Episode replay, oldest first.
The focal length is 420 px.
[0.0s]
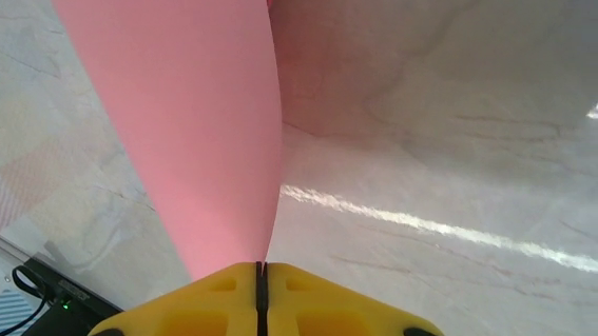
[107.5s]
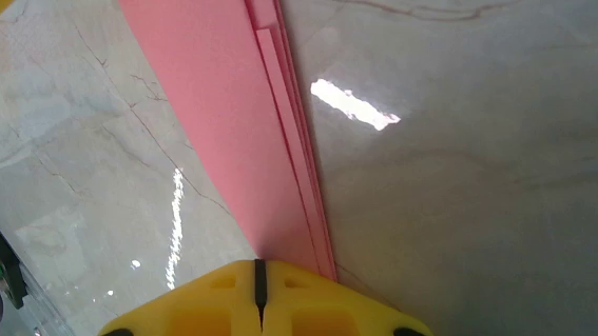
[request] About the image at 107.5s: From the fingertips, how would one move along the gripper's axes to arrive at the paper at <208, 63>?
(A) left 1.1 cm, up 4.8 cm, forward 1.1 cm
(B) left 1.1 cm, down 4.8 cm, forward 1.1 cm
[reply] (A) left 1.1 cm, up 4.8 cm, forward 1.1 cm
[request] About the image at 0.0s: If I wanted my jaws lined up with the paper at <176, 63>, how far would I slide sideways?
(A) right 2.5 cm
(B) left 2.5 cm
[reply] (B) left 2.5 cm
